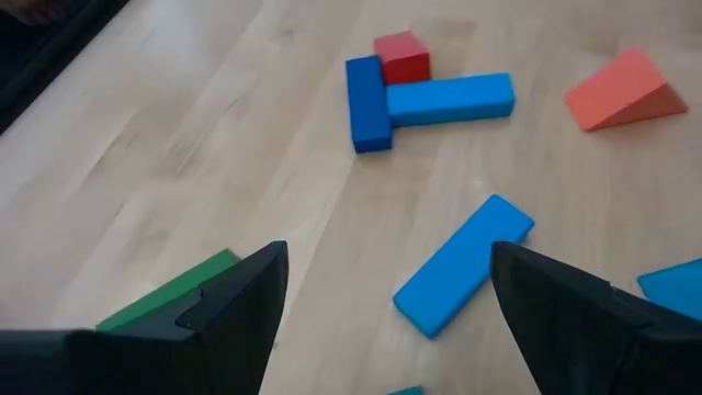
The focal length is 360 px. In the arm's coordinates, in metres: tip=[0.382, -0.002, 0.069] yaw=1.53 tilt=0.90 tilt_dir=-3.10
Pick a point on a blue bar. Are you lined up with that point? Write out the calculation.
Blue bar: pixel (461, 263)
Where the gripper would land if lowered straight down: (392, 319)
Error right in the image ≈ 0.034 m
Error up in the image ≈ 0.021 m
Image right, in the arm's axes = (cos(yaw), sin(yaw)) = (cos(1.53), sin(1.53)) = (0.041, 0.999)
Image up, in the arm's axes = (-sin(yaw), cos(yaw)) = (-0.999, 0.041)
Move = error right * image right + error up * image up = 0.034 * (0.041, 0.999) + 0.021 * (-0.999, 0.041) = (-0.020, 0.035) m
Goal = tip + move = (0.382, -0.002) + (-0.020, 0.035) = (0.362, 0.033) m
Distance to move = sqrt((-0.020)^2 + 0.035^2) = 0.040 m
Lined up (within 0.02 m)? 0.040 >= 0.02, so no
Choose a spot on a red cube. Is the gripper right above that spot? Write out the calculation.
Red cube: pixel (402, 55)
Where the gripper would land if lowered straight down: (392, 319)
Error right in the image ≈ 0.017 m
Error up in the image ≈ 0.158 m
Image right, in the arm's axes = (cos(yaw), sin(yaw)) = (cos(1.53), sin(1.53)) = (0.041, 0.999)
Image up, in the arm's axes = (-sin(yaw), cos(yaw)) = (-0.999, 0.041)
Move = error right * image right + error up * image up = 0.017 * (0.041, 0.999) + 0.158 * (-0.999, 0.041) = (-0.157, 0.023) m
Goal = tip + move = (0.382, -0.002) + (-0.157, 0.023) = (0.225, 0.021) m
Distance to move = sqrt((-0.157)^2 + 0.023^2) = 0.159 m
Lined up (within 0.02 m)? 0.159 >= 0.02, so no
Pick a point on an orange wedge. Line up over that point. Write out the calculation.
Orange wedge: pixel (623, 90)
Where the gripper would land if lowered straight down: (392, 319)
Error right in the image ≈ 0.135 m
Error up in the image ≈ 0.112 m
Image right, in the arm's axes = (cos(yaw), sin(yaw)) = (cos(1.53), sin(1.53)) = (0.041, 0.999)
Image up, in the arm's axes = (-sin(yaw), cos(yaw)) = (-0.999, 0.041)
Move = error right * image right + error up * image up = 0.135 * (0.041, 0.999) + 0.112 * (-0.999, 0.041) = (-0.106, 0.139) m
Goal = tip + move = (0.382, -0.002) + (-0.106, 0.139) = (0.276, 0.137) m
Distance to move = sqrt((-0.106)^2 + 0.139^2) = 0.175 m
Lined up before the move (within 0.02 m)? 0.175 >= 0.02, so no
